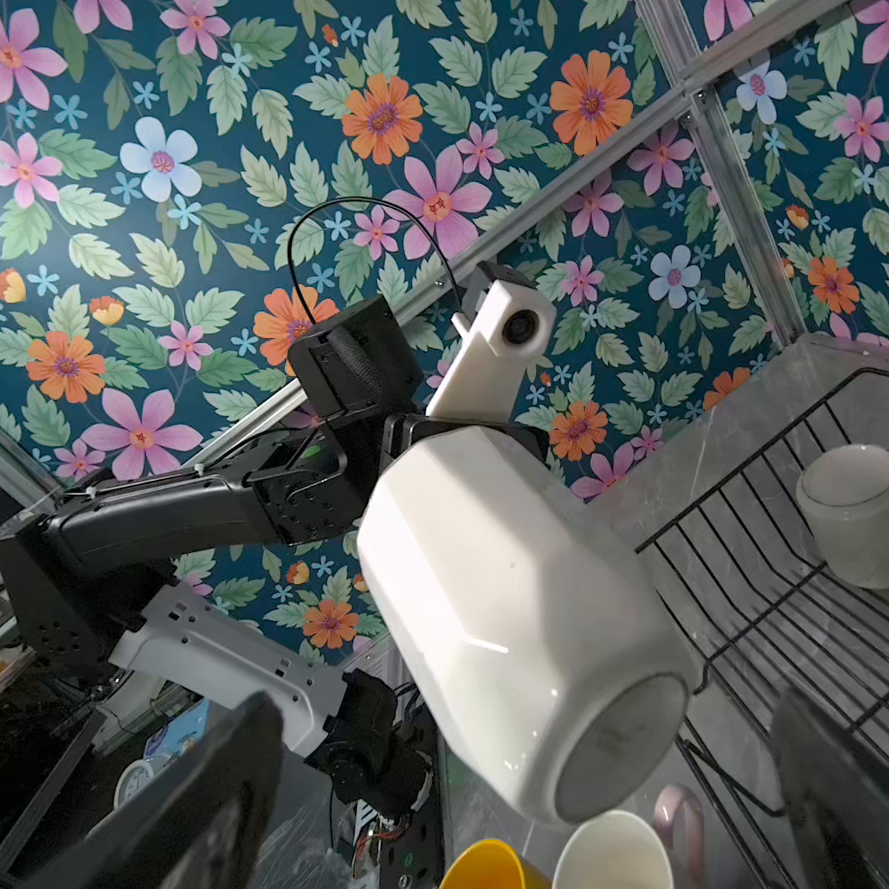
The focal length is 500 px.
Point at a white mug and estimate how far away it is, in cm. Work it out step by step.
Pixel: (870, 515)
Opposite edges: (867, 588), (883, 448)
Apparent span = sqrt((883 - 867)^2 + (588 - 448)^2) = 141 px
True span ≈ 10.9 cm
Distance = focal length * true span / apparent span = 500 * 10.9 / 141 = 38.7 cm
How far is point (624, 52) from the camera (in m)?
0.679
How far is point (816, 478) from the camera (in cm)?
42.4
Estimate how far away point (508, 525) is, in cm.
15.1
